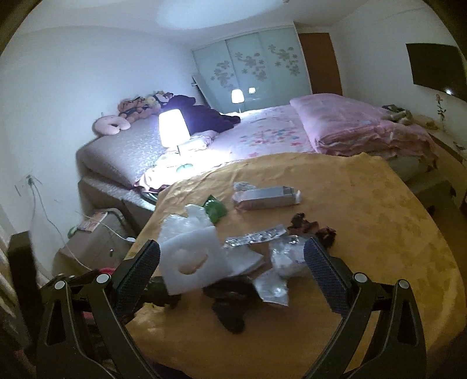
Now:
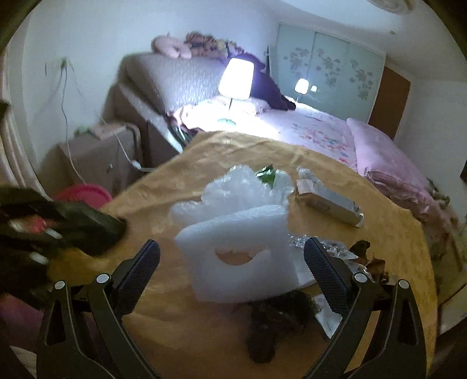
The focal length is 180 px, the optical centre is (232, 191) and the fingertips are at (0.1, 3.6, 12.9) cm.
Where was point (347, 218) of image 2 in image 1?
[283, 203]
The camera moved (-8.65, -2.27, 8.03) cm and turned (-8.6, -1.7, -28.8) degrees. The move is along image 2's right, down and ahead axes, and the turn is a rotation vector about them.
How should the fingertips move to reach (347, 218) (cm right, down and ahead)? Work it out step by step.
In image 1: (283, 203)
Lens distortion: too large to triangulate
Depth: about 23.7 cm
Right of the camera: about 17.9 cm
Down from the camera: about 4.2 cm
Offset = (right, down, depth) - fingertips = (17.9, 4.2, 23.7) - (0.1, 3.6, 12.9) = (17.8, 0.6, 10.8) cm
Would closing now pinch that exact spot? no
